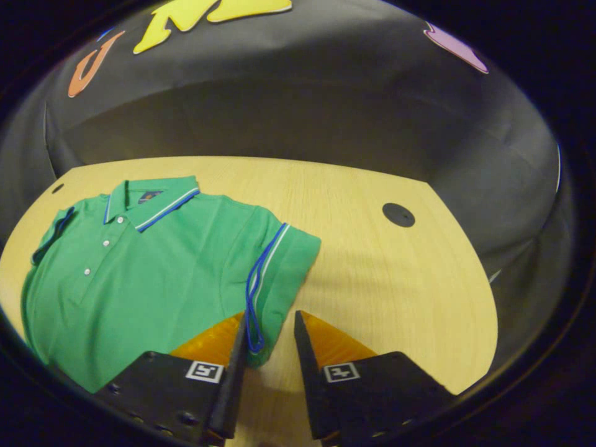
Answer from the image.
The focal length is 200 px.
Q: what is distance between point x=342, y=146 and point x=210, y=288
Report lengths in cm.
A: The distance is about 32 centimetres.
Q: How far is point x=348, y=372 from me, looking through this camera? Report lengths in cm.
A: 6 centimetres or so.
Q: Point x=411, y=189 is how far from the camera? Report lengths in cm.
A: Its depth is about 33 centimetres.
